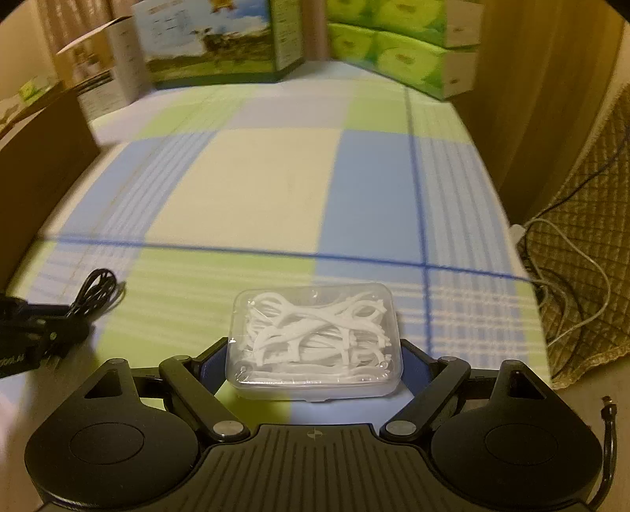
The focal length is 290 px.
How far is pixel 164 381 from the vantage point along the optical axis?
0.080 meters

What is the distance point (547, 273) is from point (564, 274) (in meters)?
0.045

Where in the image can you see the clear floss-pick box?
[314, 341]

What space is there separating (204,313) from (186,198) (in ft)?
0.394

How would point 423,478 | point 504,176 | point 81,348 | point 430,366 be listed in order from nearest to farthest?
1. point 423,478
2. point 430,366
3. point 81,348
4. point 504,176

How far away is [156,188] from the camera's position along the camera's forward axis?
256 mm

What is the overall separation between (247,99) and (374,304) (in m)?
0.355

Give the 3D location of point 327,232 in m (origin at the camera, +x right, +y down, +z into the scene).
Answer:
(0.010, -0.028, 0.211)

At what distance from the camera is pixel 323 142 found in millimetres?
277

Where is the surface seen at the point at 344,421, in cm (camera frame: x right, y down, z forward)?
(1.6, 7.8, 14.0)

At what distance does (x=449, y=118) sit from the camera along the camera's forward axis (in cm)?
30.7

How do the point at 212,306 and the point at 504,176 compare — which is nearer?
the point at 212,306

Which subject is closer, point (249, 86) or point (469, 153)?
point (469, 153)

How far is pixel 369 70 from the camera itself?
40.4cm

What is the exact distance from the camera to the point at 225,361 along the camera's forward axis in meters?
0.121

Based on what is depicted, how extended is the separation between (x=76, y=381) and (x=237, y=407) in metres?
0.128

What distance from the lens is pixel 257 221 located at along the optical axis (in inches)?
8.68

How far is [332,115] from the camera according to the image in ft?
1.015
